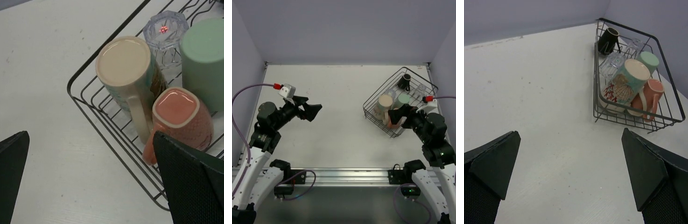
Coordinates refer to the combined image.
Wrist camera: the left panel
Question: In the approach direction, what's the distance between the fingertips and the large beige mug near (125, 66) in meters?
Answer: 0.124m forward.

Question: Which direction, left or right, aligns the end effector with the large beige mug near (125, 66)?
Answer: Confirmed: right.

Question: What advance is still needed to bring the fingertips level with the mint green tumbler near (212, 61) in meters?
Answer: 0.102m from the fingertips.

